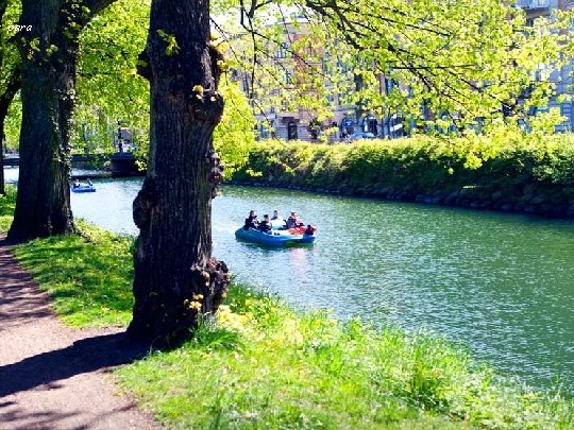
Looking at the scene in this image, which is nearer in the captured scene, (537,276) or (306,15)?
(306,15)

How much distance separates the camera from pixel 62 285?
1301 centimetres

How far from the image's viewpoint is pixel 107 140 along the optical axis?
26.5 m

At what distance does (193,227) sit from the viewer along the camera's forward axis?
30.5 feet

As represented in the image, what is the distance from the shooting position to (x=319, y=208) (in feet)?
135

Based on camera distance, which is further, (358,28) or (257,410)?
(358,28)

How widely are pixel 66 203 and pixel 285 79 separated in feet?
22.8

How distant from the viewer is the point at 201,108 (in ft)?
29.7

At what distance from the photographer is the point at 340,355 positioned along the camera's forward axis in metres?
9.21

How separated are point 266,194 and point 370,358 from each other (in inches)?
1593

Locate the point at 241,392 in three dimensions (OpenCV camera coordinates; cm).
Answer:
(-41, 160, 734)

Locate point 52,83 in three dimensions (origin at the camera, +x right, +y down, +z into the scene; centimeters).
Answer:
(-505, -284, 1755)

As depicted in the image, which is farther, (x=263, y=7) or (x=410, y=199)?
(x=410, y=199)

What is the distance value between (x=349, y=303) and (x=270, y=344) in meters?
9.29

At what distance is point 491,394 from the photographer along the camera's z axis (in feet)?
29.9

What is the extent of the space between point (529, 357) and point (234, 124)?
8.68 m

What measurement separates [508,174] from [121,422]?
34011 millimetres

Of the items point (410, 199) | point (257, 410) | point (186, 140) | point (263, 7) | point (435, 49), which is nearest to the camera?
point (257, 410)

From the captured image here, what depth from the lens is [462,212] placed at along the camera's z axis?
3731 centimetres

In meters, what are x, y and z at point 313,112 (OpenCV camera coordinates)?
(0.46, -1.83, 14.47)

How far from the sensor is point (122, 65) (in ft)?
71.3

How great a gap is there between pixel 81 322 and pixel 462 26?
22.6 ft

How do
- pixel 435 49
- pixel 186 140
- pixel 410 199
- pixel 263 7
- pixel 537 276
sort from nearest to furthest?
pixel 186 140 < pixel 435 49 < pixel 263 7 < pixel 537 276 < pixel 410 199
